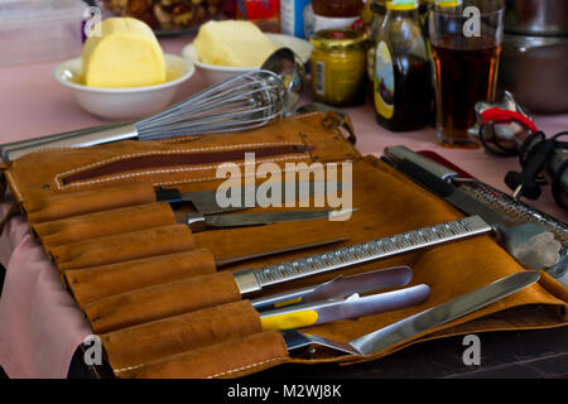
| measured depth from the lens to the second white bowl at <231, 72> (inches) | 51.3 |
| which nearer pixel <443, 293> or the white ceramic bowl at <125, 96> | pixel <443, 293> |
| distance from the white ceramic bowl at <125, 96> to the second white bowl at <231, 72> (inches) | 5.5 |
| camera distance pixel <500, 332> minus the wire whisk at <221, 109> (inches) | -13.4 |
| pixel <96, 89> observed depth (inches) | 48.1 |
